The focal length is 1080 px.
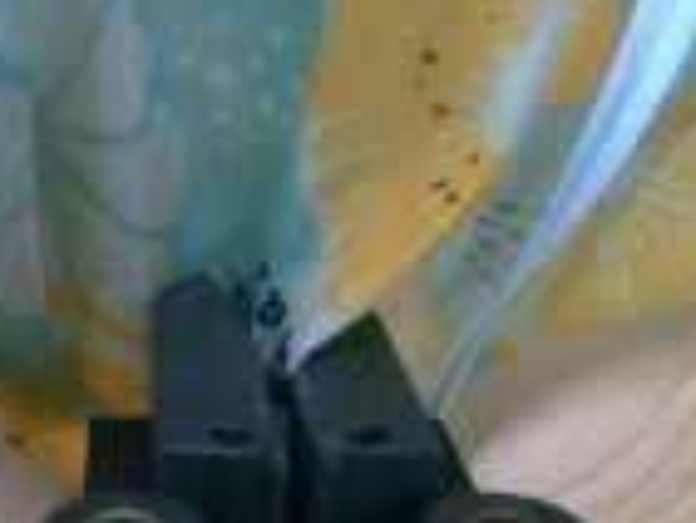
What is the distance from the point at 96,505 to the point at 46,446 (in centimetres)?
4.5

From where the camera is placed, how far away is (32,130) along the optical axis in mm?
88

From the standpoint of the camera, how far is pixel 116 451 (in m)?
0.086

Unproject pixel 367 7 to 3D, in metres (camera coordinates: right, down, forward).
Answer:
(0.001, -0.024, 0.106)

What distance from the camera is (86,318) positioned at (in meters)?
0.099

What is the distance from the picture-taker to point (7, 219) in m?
0.091

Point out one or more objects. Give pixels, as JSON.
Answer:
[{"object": "lemon-print cloth", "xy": [135, 27]}]

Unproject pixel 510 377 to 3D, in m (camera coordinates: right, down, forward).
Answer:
(0.020, 0.015, 0.143)

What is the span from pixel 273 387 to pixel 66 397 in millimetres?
26

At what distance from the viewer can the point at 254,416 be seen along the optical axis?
81mm

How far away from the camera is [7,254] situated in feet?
0.303

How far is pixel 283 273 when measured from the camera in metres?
0.096

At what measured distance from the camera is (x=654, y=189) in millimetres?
144

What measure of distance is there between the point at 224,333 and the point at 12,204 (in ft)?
0.071

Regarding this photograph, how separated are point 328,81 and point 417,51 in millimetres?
17
